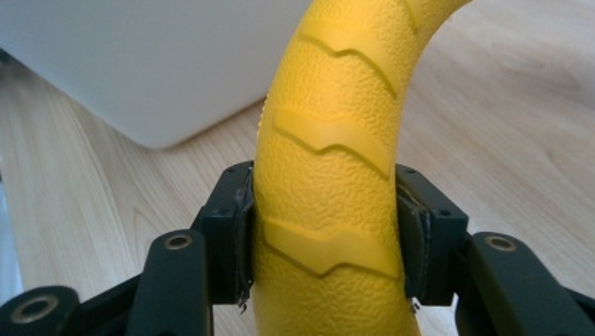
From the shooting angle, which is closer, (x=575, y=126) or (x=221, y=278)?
(x=221, y=278)

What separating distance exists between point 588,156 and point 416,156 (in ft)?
0.31

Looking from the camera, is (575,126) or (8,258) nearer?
(575,126)

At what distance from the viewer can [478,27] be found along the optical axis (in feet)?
0.80

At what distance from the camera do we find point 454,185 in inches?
7.74

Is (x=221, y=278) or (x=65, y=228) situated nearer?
(x=221, y=278)

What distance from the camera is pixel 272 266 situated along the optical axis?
78 millimetres

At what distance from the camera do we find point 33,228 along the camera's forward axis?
0.26 meters

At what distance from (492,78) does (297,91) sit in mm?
202

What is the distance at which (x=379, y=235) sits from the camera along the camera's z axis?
0.08 metres

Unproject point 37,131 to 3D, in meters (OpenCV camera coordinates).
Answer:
(-0.259, -0.037, 0.310)

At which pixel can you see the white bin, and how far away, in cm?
[128, 59], 17.4 cm

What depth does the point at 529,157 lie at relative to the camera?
0.19 m

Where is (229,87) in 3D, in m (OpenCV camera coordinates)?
(-0.048, -0.057, 0.225)

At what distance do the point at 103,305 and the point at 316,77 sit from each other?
0.07 meters

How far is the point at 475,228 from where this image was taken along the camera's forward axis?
18.3 centimetres

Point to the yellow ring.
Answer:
(326, 213)

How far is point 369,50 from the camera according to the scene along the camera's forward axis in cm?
7.8
